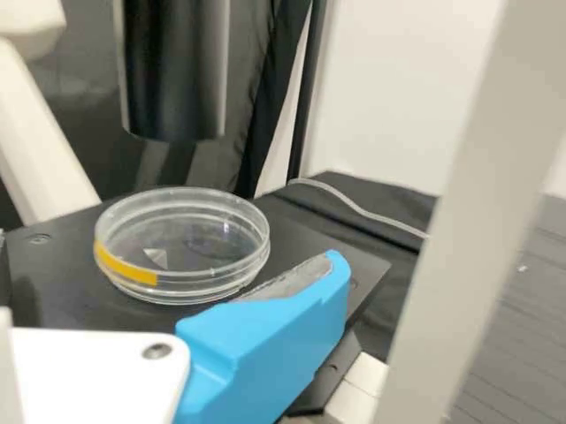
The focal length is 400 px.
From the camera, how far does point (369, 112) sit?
104.0 cm

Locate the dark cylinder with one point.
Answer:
[174,71]

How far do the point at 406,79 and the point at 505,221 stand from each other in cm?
94.6

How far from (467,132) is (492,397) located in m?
0.164

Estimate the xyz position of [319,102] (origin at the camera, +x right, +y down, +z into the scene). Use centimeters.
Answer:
(10.3, -30.6, 111.4)

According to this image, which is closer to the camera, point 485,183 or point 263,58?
point 485,183

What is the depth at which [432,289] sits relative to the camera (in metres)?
0.126

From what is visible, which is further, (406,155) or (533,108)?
(406,155)

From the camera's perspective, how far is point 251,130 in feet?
3.986

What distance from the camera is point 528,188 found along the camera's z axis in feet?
0.336

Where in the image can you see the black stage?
(62, 278)

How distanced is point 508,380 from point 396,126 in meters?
0.865

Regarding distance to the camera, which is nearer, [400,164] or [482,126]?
[482,126]

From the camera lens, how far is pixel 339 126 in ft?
3.610

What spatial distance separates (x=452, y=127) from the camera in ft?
3.077

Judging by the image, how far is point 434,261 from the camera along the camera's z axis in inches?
4.85

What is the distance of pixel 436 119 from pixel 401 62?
0.162 meters

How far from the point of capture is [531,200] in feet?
0.337

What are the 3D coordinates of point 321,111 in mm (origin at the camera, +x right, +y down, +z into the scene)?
(108, -280, 1118)

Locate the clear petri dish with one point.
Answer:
[181, 266]
